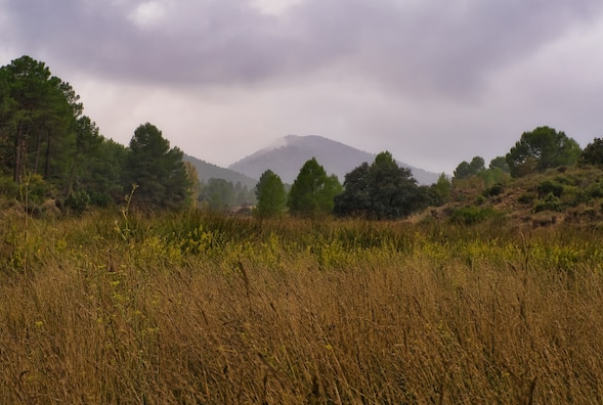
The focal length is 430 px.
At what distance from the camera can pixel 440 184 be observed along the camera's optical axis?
47.1 metres

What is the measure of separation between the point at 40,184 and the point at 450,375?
112 ft

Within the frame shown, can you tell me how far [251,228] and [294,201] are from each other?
27.3 metres

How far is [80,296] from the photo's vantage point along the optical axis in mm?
3955

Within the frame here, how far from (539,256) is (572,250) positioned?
0.81m

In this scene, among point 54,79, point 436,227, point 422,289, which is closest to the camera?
point 422,289

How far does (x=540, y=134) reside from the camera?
44337 mm

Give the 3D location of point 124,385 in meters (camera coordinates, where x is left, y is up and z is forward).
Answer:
(1.01, -1.04, 2.48)

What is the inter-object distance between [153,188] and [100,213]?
145 ft

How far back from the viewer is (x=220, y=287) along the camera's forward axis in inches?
174

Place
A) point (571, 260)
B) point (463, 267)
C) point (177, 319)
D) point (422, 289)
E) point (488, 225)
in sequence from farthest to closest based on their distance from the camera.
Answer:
1. point (488, 225)
2. point (571, 260)
3. point (463, 267)
4. point (422, 289)
5. point (177, 319)

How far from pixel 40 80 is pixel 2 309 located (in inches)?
1507

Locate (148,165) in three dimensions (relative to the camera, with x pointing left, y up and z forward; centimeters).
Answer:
(1801, 441, 5113)

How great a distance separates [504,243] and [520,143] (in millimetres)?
42623

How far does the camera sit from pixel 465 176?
68815mm

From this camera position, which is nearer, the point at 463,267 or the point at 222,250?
the point at 463,267

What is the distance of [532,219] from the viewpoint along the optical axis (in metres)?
19.2

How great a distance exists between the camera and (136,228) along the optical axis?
762 cm

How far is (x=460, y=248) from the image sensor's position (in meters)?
8.15

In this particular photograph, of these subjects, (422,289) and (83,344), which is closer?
(83,344)

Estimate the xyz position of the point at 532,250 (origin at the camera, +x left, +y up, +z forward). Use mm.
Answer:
(-3737, -769, 6936)

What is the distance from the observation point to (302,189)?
35.9m

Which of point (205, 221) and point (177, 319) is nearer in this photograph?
point (177, 319)
